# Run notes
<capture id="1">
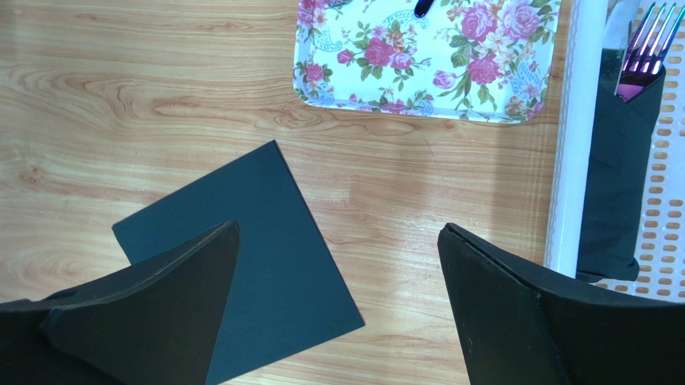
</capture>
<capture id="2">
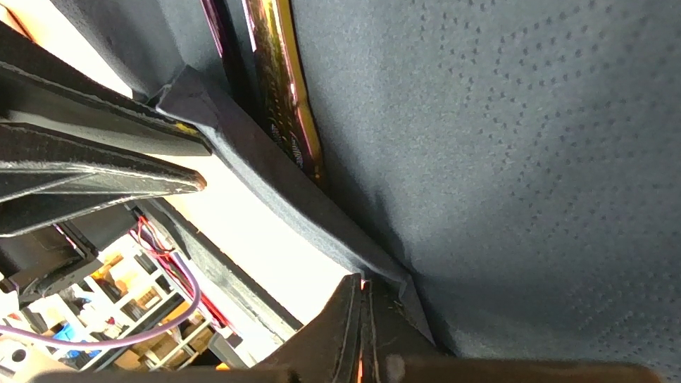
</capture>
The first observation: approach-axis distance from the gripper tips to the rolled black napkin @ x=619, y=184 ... 4.0 inches.
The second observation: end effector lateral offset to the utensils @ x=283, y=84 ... 0.7 inches to the left.
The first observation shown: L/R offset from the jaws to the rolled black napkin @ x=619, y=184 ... 9.1 inches to the right.
